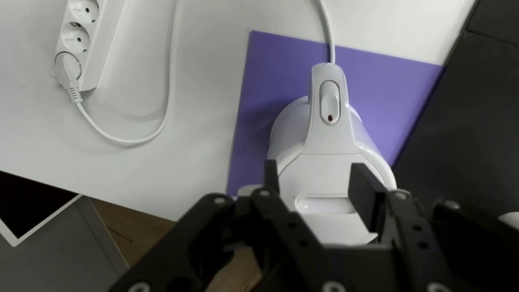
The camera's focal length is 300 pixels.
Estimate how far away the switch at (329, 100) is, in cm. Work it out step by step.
Physical span: about 3.9 cm
Opposite edges: (329, 80), (330, 125)
Apparent span = sqrt((330 - 329)^2 + (125 - 80)^2) = 45 px
Depth = focal length * physical span / apparent span = 300 * 3.9 / 45 = 26.0 cm
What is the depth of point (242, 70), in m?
0.418
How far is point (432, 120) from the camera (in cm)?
40.7
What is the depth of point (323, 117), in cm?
23.7
